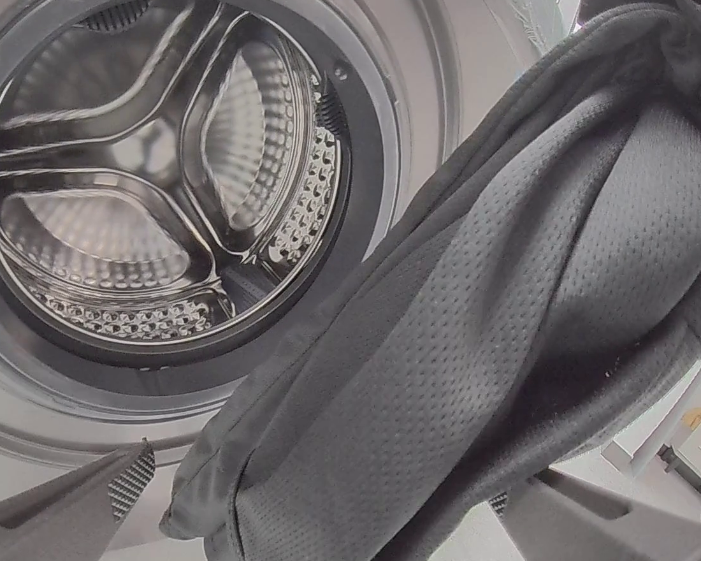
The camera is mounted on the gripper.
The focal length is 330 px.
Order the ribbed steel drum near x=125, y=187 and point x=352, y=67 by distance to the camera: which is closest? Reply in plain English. Depth-wise, of the ribbed steel drum near x=125, y=187 and point x=352, y=67, the nearer is point x=352, y=67.
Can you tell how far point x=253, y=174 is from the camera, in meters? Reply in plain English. Looking through the camera, point x=253, y=174 is about 0.497 meters away.
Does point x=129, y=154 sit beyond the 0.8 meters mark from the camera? No.
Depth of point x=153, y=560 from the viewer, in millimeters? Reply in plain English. Measured from the camera, point x=153, y=560 is 316 millimeters away.
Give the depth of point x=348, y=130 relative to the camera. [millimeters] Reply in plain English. Along the camera's viewing axis, point x=348, y=130 is 257 millimeters out.
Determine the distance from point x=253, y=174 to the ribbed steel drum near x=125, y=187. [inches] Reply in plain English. Measured point to point, point x=253, y=174 and the ribbed steel drum near x=125, y=187 are 7.8 inches apart.
